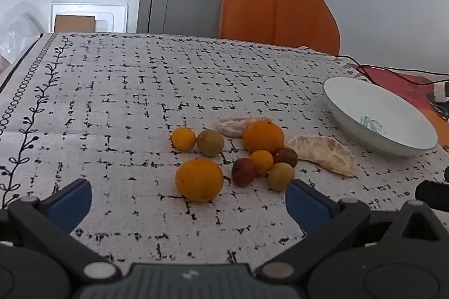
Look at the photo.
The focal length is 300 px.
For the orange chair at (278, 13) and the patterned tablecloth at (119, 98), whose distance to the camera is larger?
The orange chair lies farther out.
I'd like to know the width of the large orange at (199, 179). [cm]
About 4.0 cm across.
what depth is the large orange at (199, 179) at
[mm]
I'd say 236 mm.
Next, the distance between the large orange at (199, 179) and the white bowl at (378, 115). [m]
About 0.369 m.
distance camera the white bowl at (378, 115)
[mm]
Looks like 435 mm.
